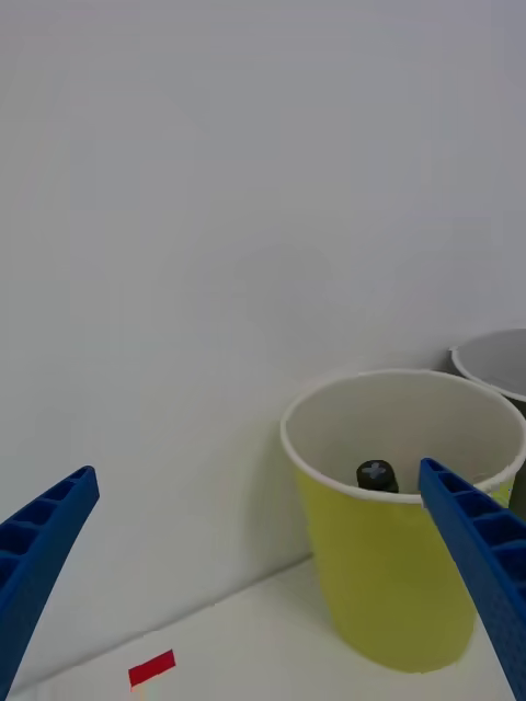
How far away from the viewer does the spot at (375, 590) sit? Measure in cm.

36.7 cm

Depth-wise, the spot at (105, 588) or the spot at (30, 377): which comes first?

the spot at (30, 377)

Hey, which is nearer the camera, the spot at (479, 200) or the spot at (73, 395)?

the spot at (73, 395)

